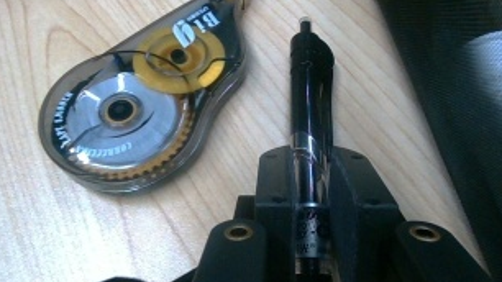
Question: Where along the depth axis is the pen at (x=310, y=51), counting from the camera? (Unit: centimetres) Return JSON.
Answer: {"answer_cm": 11.4}

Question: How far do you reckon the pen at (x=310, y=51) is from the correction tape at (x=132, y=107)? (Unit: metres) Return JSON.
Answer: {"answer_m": 0.059}

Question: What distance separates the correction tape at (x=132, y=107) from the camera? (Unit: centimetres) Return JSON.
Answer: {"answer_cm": 11.1}

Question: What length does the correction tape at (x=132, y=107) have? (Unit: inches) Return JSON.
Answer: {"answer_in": 2.7}

